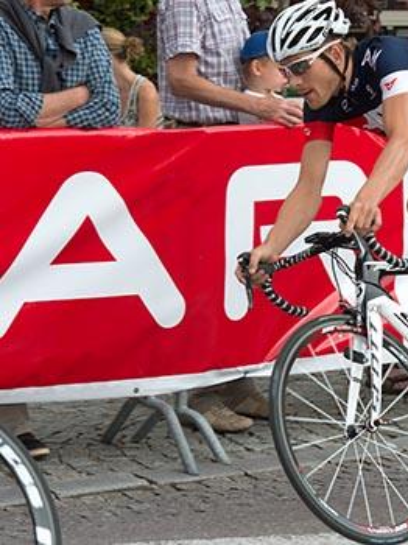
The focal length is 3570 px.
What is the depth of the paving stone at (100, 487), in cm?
1357.9
